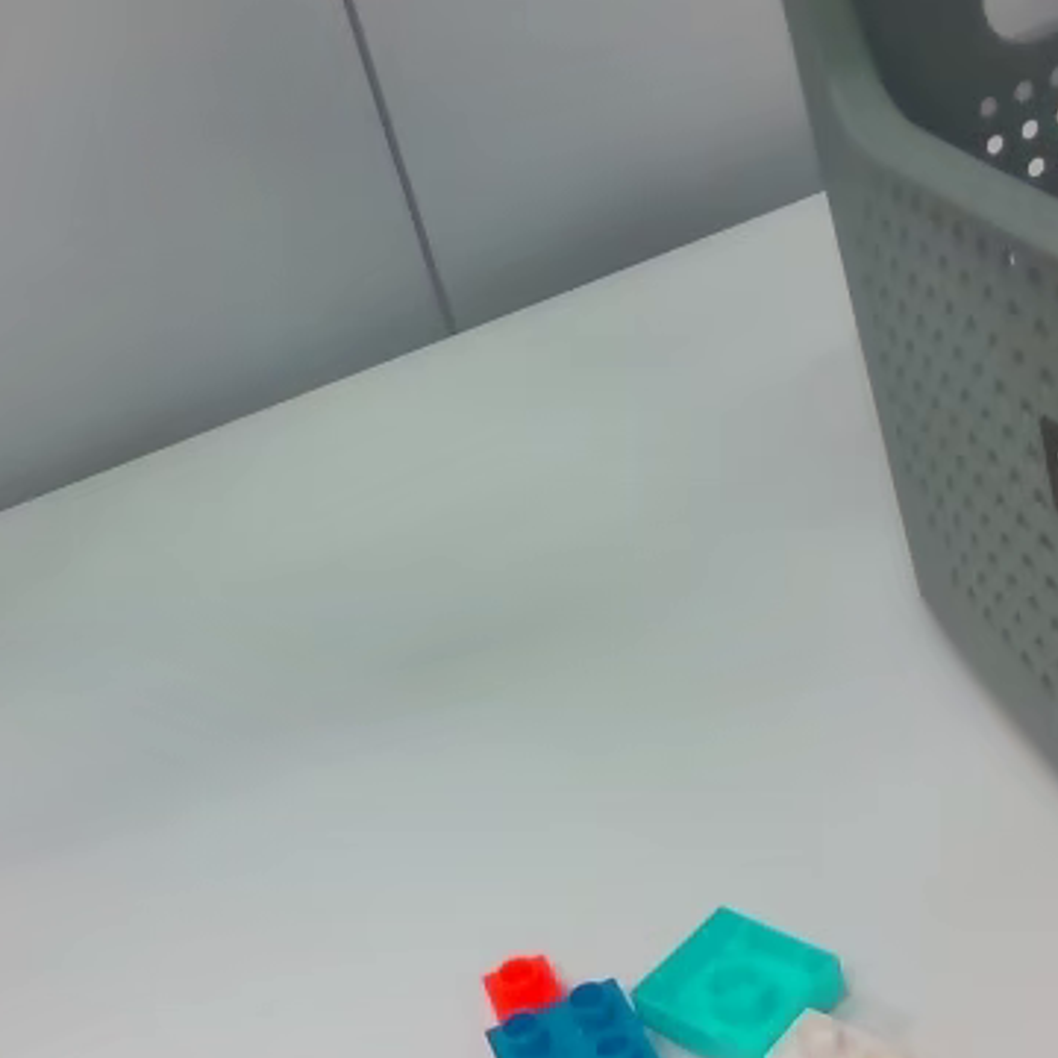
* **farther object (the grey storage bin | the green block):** green block
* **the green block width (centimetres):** 3
